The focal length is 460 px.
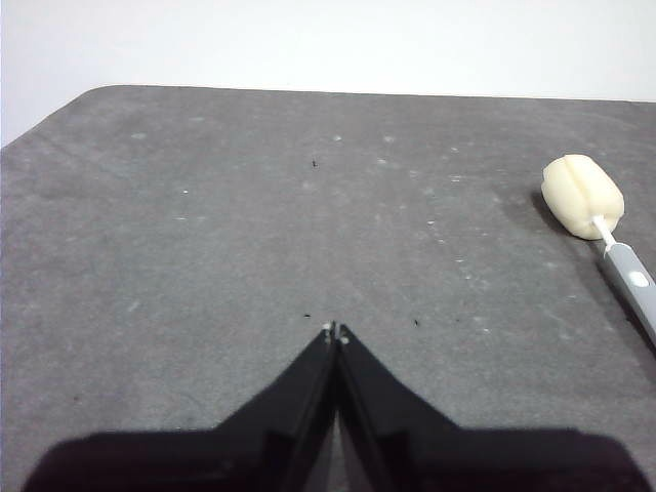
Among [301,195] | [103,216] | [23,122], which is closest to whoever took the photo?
[103,216]

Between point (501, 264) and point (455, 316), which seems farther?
point (501, 264)

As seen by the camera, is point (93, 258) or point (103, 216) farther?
point (103, 216)

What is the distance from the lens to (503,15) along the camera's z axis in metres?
0.675

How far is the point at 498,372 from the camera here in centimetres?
27.3

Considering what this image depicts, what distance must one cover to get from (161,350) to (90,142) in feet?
1.160

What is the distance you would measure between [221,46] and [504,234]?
1.687ft

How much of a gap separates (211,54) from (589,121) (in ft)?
1.820

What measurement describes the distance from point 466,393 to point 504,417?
22 millimetres

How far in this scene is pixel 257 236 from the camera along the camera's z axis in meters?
0.382

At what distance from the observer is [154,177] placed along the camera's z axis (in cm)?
46.3

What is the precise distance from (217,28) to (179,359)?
565 mm

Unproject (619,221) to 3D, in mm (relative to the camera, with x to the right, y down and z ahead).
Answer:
(260, -23, 428)

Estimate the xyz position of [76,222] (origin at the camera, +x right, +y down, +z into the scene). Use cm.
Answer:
(-21.6, -2.0, 38.9)

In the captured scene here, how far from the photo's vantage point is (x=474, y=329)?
302 millimetres

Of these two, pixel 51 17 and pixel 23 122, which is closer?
pixel 51 17

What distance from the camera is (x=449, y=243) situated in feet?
1.265

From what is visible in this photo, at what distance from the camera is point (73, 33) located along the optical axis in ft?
2.224

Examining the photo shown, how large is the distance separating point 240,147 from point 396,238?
0.797ft

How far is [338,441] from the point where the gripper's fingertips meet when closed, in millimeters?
130

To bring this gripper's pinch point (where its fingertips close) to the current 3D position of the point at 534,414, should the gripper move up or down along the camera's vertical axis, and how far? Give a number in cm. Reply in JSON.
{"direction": "down", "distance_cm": 6.0}

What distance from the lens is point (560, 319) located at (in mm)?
315

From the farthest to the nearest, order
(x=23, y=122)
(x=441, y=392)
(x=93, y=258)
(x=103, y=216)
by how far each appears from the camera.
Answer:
1. (x=23, y=122)
2. (x=103, y=216)
3. (x=93, y=258)
4. (x=441, y=392)

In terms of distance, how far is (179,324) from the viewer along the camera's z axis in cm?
29.5

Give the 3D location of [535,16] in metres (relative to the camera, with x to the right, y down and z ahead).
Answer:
(0.289, -0.333, 0.677)

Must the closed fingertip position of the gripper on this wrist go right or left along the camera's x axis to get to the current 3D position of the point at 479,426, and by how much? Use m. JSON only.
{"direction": "right", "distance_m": 0.073}

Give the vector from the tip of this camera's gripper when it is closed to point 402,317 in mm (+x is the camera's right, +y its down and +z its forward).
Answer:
(43, 17, 186)
